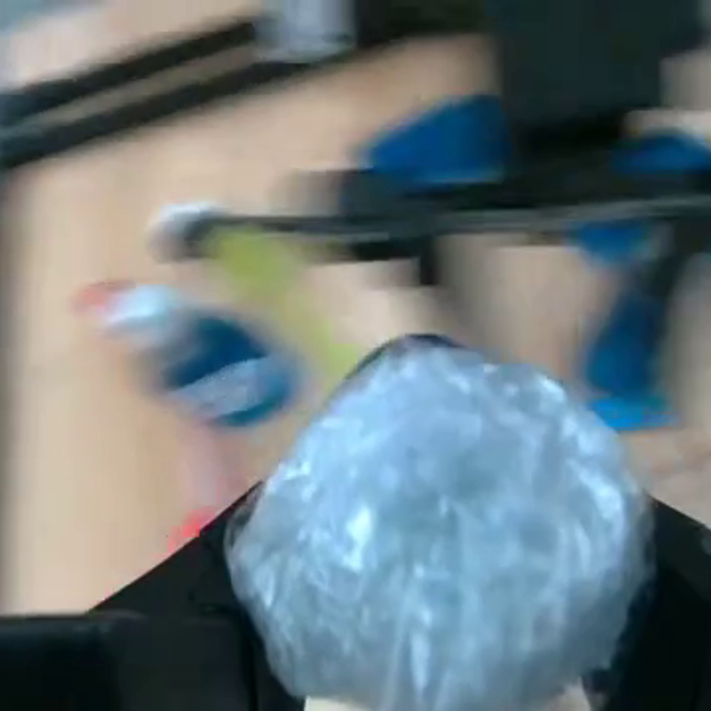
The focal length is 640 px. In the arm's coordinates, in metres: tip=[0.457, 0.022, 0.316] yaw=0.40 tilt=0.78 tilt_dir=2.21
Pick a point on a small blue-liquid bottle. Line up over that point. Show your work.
Small blue-liquid bottle: pixel (437, 524)
Where the gripper would land: (421, 473)
Gap right in the picture ≈ 0.007 m
Gap up in the picture ≈ -0.015 m
Picture right, in the arm's axes = (cos(yaw), sin(yaw)) = (cos(0.40), sin(0.40)) = (0.921, 0.389)
Picture up, in the arm's axes = (-sin(yaw), cos(yaw)) = (-0.389, 0.921)
Move = gap right × picture right + gap up × picture up = 0.007 × (0.921, 0.389) + (-0.015) × (-0.389, 0.921) = (0.012, -0.011) m
Goal = tip + move = (0.457, 0.022) + (0.012, -0.011) = (0.469, 0.011) m
Distance to move = √(0.012² + (-0.011)²) = 0.016 m
Lined up to begin with (within 0.02 m)? 0.016 < 0.02, so yes
